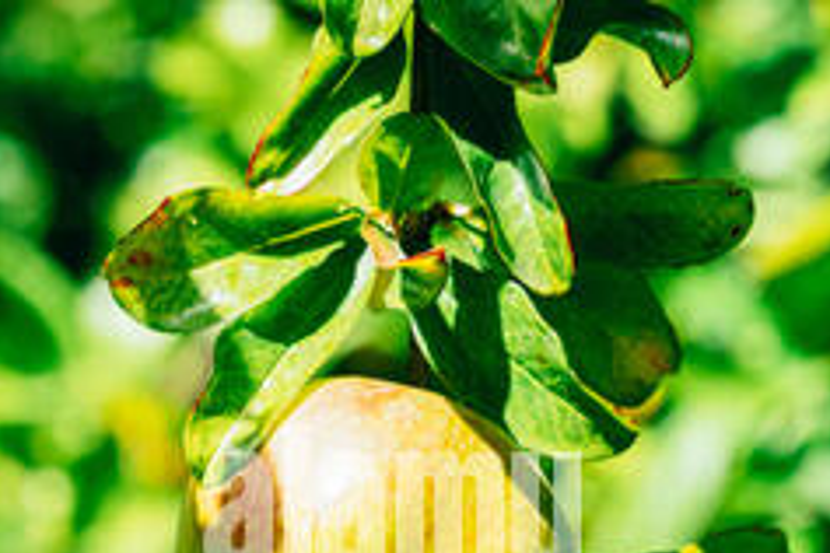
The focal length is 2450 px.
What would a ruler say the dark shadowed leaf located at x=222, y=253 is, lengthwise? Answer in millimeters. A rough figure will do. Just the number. 45
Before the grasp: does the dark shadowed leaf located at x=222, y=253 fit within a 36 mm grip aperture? yes
